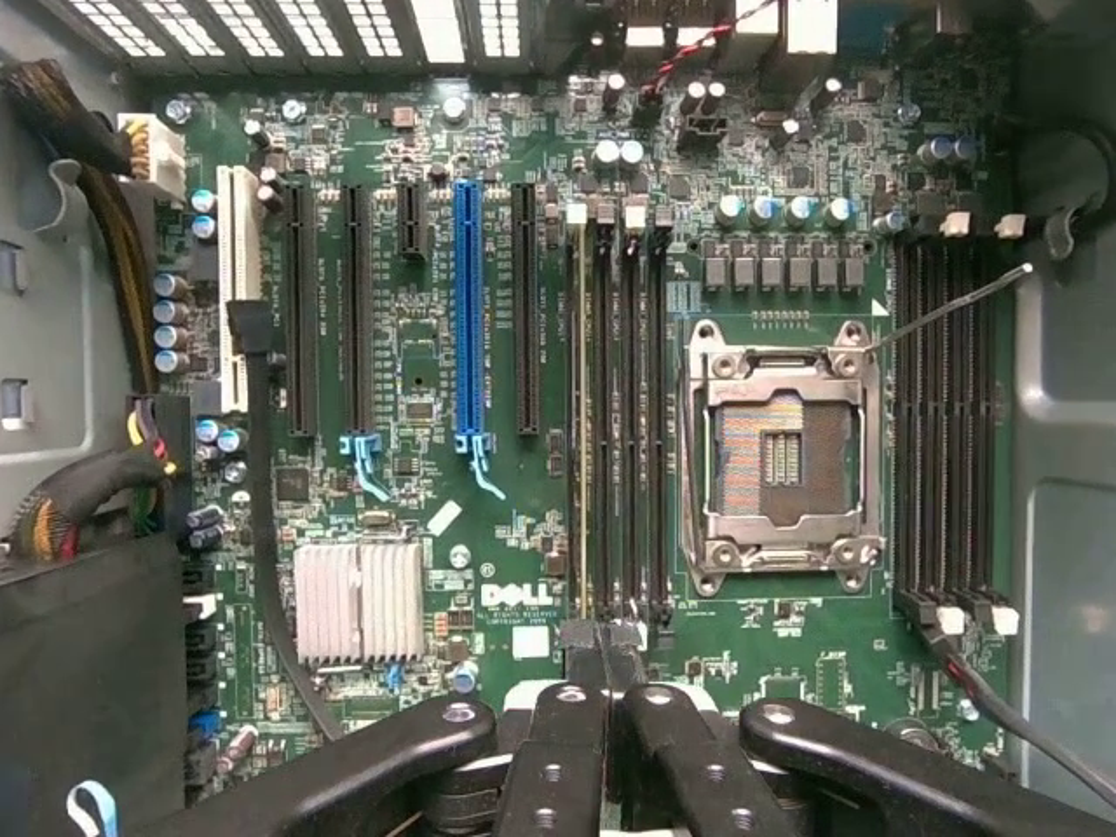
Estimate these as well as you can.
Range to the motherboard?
255 mm.

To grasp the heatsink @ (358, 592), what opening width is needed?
45 mm.

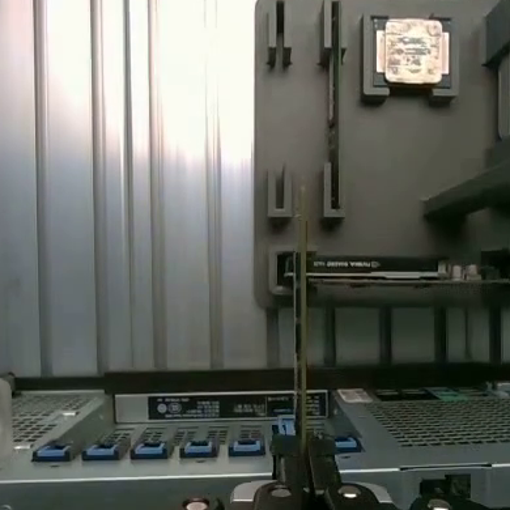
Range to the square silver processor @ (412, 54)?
342 mm.

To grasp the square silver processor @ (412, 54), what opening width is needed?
47 mm.

